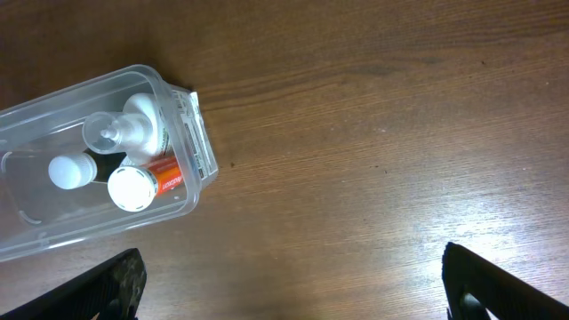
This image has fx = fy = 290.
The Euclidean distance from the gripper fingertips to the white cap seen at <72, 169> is 9.0 inches.
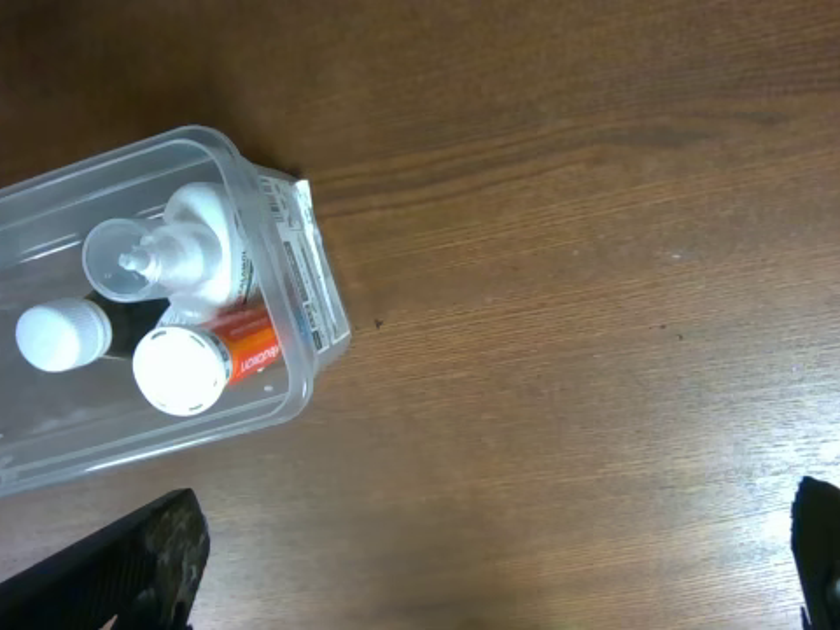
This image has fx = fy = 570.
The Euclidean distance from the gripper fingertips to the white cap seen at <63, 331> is 9.0 inches.
